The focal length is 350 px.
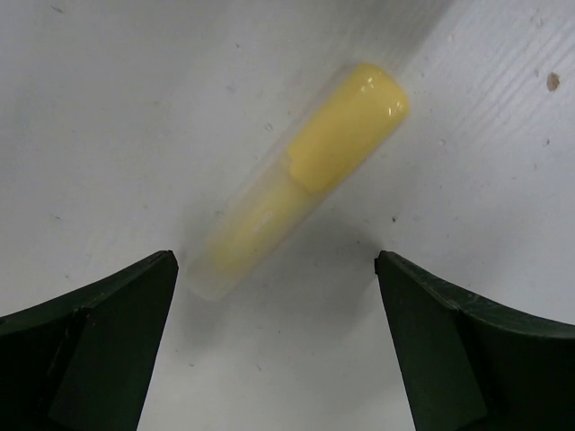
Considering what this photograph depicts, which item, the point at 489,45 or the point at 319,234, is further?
the point at 319,234

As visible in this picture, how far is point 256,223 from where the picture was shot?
0.481 ft

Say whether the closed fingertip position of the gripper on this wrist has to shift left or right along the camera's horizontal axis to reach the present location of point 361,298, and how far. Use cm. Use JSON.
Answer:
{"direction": "right", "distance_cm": 3.9}

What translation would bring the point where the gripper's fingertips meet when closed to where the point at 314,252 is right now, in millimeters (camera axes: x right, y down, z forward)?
(16, -2, 5)

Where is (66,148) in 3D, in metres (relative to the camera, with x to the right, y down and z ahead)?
(-0.094, -0.030, 0.147)

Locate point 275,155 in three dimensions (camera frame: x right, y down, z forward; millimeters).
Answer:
(-6, -25, 138)

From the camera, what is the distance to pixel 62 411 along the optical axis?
0.255 feet

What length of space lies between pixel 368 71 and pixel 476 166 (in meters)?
0.05

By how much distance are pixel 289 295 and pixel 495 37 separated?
0.419 feet

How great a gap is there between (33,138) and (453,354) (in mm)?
173

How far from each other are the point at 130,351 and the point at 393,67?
0.415 ft

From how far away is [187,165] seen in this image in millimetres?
144

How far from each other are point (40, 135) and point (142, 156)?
44 mm

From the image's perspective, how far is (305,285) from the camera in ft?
0.54

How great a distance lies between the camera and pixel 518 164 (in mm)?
128

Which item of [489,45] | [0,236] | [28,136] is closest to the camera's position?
[489,45]

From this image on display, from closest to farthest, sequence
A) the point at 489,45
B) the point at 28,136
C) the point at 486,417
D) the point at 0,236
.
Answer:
the point at 486,417 → the point at 489,45 → the point at 28,136 → the point at 0,236

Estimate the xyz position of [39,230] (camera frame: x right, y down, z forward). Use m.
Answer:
(-0.120, 0.005, 0.167)

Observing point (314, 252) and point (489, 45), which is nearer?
point (489, 45)

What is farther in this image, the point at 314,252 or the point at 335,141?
the point at 314,252

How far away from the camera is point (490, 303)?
3.52 inches

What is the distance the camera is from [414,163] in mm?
133

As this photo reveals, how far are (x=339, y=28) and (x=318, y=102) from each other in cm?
2.5

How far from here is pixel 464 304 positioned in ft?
0.29

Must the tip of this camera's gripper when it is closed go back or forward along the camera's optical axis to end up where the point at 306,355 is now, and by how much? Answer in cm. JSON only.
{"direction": "forward", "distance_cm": 3.3}

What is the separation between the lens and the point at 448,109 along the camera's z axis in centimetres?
12.3

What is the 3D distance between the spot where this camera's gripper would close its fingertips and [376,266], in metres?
0.04
